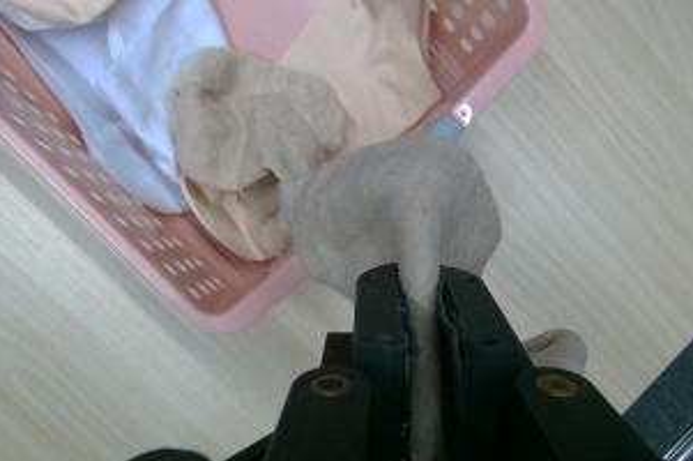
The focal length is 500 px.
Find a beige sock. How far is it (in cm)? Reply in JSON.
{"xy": [256, 111], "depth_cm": 26.2}
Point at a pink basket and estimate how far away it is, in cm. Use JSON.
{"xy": [185, 261], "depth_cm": 25.4}
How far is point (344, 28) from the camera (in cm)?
29.1
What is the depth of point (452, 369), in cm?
8.4
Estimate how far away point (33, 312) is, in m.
0.28
